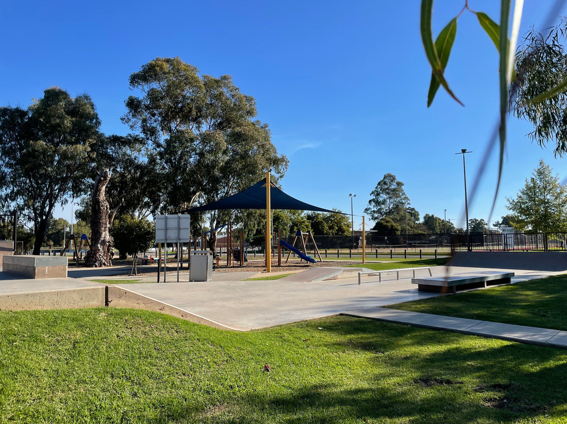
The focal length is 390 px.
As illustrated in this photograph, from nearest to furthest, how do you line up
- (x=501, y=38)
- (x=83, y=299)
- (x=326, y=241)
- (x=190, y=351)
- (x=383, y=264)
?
(x=501, y=38) < (x=190, y=351) < (x=83, y=299) < (x=383, y=264) < (x=326, y=241)

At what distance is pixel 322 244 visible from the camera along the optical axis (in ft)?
159

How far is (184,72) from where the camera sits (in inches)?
1266

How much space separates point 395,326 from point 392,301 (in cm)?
312

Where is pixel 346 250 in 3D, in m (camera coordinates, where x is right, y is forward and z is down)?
(7.72, 48.12, 4.75)

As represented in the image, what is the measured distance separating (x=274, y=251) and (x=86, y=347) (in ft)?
114

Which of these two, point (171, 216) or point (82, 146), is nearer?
point (171, 216)

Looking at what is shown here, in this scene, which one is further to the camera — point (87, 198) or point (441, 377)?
point (87, 198)

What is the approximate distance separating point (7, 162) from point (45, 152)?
4.97m

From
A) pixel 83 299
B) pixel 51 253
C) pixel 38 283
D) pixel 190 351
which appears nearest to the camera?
pixel 190 351

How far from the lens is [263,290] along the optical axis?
12.6 metres

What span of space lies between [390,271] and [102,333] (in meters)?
11.9

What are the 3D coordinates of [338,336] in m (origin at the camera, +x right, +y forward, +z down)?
(0.93, 6.58, 2.09)

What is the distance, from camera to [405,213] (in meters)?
73.4

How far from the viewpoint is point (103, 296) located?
6.36 m

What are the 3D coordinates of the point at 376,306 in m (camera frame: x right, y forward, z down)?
(2.24, 9.45, 2.29)

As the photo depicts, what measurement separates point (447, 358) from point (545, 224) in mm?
29831

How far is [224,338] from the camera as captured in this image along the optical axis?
18.8ft

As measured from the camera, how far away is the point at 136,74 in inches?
1251

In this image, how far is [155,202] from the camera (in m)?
32.0

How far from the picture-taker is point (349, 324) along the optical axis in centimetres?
756

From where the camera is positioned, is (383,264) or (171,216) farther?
(383,264)

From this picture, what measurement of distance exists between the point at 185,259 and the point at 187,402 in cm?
2948
